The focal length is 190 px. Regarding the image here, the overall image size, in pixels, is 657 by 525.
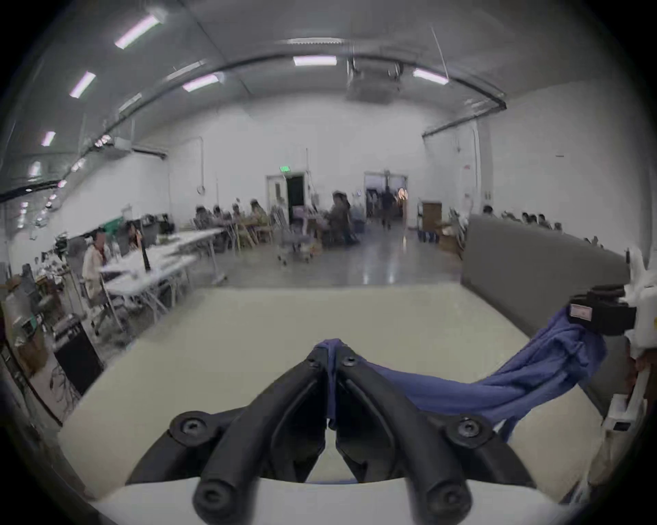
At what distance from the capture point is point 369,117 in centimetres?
580.0

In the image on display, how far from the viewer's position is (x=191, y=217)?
640.0 cm

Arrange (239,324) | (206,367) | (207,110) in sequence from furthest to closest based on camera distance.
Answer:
(207,110) → (239,324) → (206,367)

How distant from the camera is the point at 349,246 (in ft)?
15.499

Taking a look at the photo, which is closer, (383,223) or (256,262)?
(256,262)

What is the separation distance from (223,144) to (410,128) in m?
7.176

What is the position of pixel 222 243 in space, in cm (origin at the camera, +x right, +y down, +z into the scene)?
(-275.2, -52.6, 455.5)

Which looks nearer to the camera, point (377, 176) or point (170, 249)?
point (170, 249)

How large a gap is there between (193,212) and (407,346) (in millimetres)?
8347

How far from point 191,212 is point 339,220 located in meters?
6.192

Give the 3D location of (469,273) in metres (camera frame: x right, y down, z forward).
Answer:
(0.977, 0.071, 1.128)

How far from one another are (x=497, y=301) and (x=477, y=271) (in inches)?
10.10

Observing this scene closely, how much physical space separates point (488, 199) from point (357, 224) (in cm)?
525.3

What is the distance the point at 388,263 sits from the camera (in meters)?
3.543

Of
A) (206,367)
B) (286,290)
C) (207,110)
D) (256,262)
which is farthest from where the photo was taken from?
(207,110)

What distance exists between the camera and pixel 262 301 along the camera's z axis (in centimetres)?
112.5

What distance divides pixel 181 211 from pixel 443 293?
8.764 metres

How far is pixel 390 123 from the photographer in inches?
232.27

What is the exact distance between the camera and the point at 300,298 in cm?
116.2

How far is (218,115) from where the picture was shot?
5247 mm

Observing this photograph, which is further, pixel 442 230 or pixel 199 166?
pixel 199 166

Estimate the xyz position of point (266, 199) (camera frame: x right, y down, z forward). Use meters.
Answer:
(-2.252, -2.309, 6.551)

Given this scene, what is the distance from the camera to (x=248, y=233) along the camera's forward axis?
4.513m
